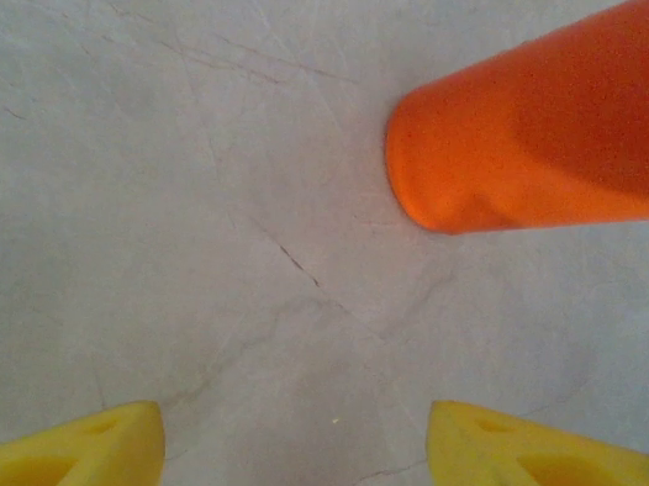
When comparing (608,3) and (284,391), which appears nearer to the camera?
(284,391)

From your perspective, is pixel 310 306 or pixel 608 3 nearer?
pixel 310 306

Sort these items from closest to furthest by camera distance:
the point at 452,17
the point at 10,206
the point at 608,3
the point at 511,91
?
the point at 10,206
the point at 511,91
the point at 452,17
the point at 608,3

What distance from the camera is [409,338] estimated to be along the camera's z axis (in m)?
0.17

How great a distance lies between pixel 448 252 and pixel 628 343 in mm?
139

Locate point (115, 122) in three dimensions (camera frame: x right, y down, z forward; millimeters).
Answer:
(-51, -29, 114)

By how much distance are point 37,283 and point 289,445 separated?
0.266ft

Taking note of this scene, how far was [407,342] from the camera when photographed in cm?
16.7

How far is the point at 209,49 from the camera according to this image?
129 millimetres

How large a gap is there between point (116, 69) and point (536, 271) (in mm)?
178

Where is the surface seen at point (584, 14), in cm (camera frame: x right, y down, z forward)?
(12.5, -11.1, 24.1)

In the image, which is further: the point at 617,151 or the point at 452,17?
the point at 452,17

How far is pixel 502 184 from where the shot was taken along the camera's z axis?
0.436 feet

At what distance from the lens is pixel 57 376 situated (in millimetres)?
105

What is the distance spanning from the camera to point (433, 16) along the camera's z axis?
0.590 feet

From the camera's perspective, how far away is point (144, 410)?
82mm

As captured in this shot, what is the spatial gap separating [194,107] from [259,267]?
1.83 inches

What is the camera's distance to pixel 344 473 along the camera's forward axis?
0.490ft

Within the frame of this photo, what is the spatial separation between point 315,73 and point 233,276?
2.66 inches

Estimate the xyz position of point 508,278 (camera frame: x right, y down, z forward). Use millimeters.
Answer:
(74, 14, 199)

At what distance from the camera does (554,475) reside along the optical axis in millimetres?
74

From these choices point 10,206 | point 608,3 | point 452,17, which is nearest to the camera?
point 10,206

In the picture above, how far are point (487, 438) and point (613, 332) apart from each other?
0.680ft
